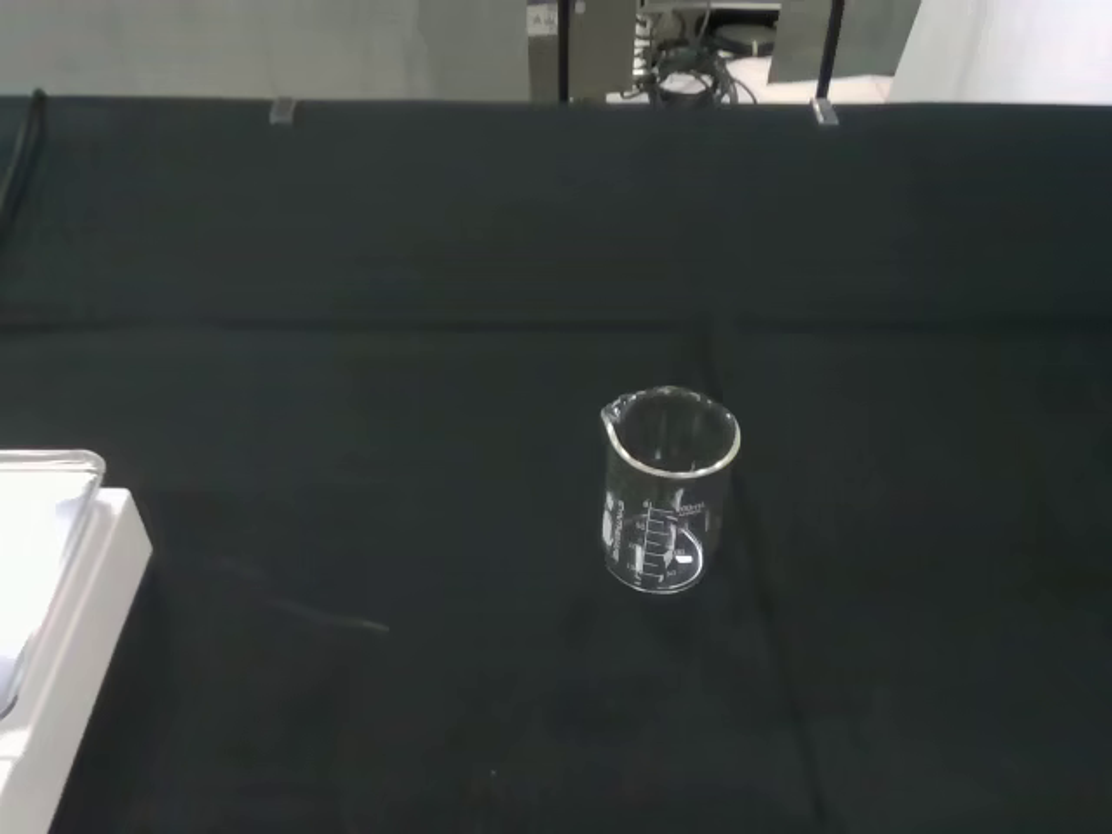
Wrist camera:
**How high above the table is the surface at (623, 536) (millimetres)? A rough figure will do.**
34mm

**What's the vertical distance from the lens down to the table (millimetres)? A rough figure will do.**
470mm

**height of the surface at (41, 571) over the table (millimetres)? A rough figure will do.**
57mm

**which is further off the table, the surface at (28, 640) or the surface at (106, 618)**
the surface at (28, 640)

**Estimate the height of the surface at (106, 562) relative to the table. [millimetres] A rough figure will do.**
33mm

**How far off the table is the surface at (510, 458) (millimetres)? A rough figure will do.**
0mm

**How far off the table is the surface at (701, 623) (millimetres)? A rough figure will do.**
0mm

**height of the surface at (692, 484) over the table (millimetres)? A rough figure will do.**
84mm

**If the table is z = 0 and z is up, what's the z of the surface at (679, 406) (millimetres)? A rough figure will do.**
88mm

